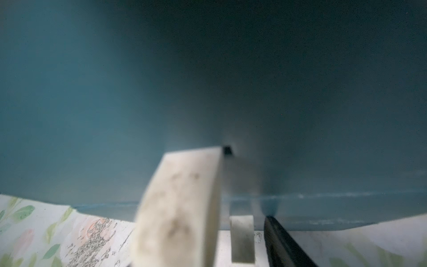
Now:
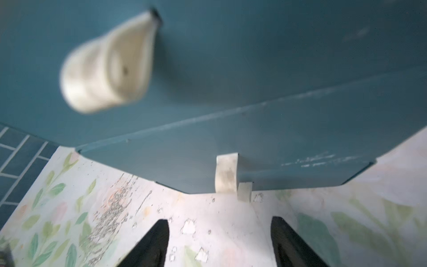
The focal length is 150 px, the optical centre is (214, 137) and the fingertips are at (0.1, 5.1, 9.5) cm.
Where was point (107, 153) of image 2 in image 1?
[109, 211]
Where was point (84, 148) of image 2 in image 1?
[83, 207]
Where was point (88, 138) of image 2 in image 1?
[90, 200]
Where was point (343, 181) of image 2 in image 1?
[342, 228]
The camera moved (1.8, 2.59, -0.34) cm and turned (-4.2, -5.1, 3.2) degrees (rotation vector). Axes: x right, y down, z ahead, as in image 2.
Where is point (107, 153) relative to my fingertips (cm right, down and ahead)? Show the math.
Same point in image 1: (109, 211)
Lens distortion: small
With the camera's turn undone = (109, 211) rotated by (4.2, 5.1, -3.2) degrees = (134, 199)
Disparity in y = 199 − 153 = 46 px
Pixels from centre = 199 − 137 = 62 px
Depth = (focal length × move down − pixels from centre × move ahead) ÷ disparity = (150 × 2.59 − 62 × (-0.34)) ÷ 46 = (388.5 − (-21.08)) ÷ 46 = 409.58 ÷ 46 = 8.9 cm
Right of the camera = (x − centre x) × depth ÷ focal length = (107 − 214) × 8.9 ÷ 150 = -6.3 cm
Down from the camera = (y − centre y) × depth ÷ focal length = (153 − 137) × 8.9 ÷ 150 = 0.9 cm
Offset = (right, down, depth) − fingertips = (-6.3, 0.9, 8.9) − (0.1, 5.1, 9.5) = (-6.4, -4.2, -0.6) cm
Between the fingers? no
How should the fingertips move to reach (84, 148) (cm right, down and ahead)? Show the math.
Same point in image 1: (83, 207)
Lens distortion: small
With the camera's turn undone = (83, 207) rotated by (4.2, 5.1, -3.2) degrees = (112, 196)
Disparity in y = 196 − 148 = 48 px
Pixels from centre = 196 − 137 = 59 px
Depth = (focal length × move down − pixels from centre × move ahead) ÷ disparity = (150 × 2.59 − 59 × (-0.34)) ÷ 48 = (388.5 − (-20.06)) ÷ 48 = 408.56 ÷ 48 = 8.5 cm
Right of the camera = (x − centre x) × depth ÷ focal length = (84 − 214) × 8.5 ÷ 150 = -7.4 cm
Down from the camera = (y − centre y) × depth ÷ focal length = (148 − 137) × 8.5 ÷ 150 = 0.6 cm
Offset = (right, down, depth) − fingertips = (-7.4, 0.6, 8.5) − (0.1, 5.1, 9.5) = (-7.5, -4.5, -1.0) cm
Between the fingers? no
